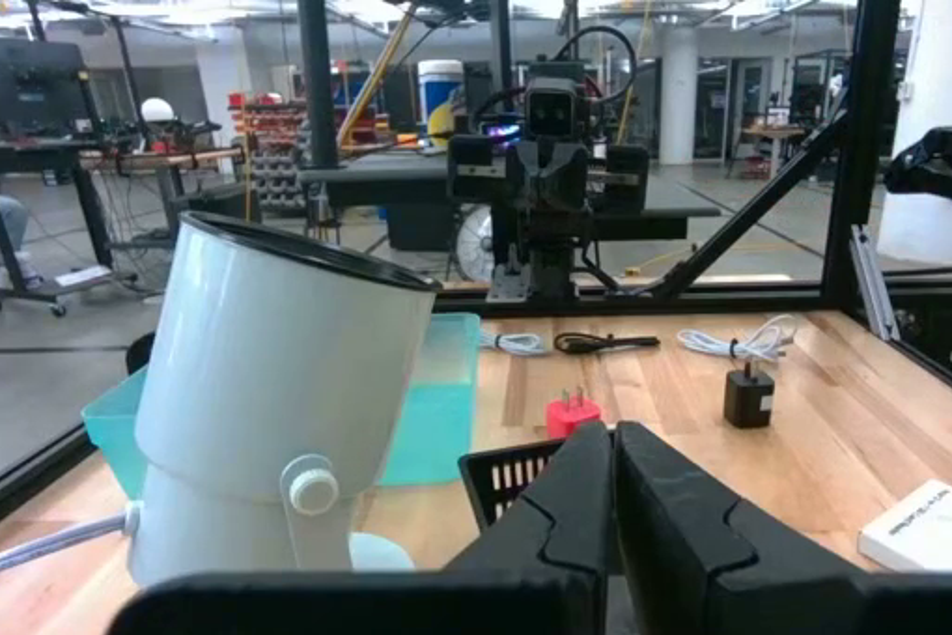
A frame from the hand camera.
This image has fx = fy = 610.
1. What is the separation between the fingertips and the dark adapter at (747, 381)?
~16.2 inches
